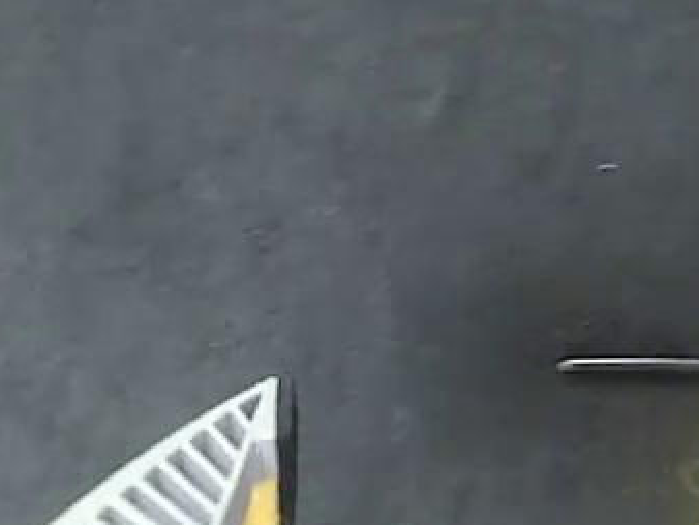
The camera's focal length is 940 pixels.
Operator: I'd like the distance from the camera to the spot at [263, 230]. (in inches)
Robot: 6.3 inches.
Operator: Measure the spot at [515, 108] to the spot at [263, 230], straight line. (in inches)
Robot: 1.8 inches.
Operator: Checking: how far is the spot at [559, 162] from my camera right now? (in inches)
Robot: 6.1 inches.
